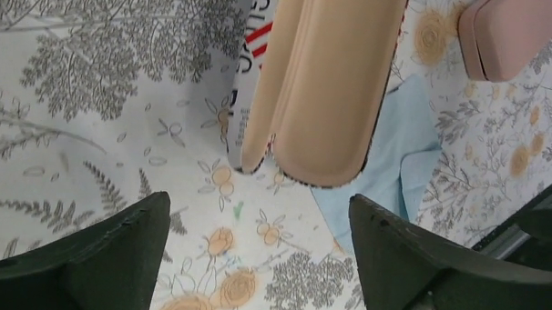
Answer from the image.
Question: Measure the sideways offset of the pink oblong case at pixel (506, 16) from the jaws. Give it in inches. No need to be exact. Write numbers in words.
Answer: right: eight inches

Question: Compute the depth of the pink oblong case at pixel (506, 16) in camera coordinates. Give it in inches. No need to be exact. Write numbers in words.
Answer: twelve inches

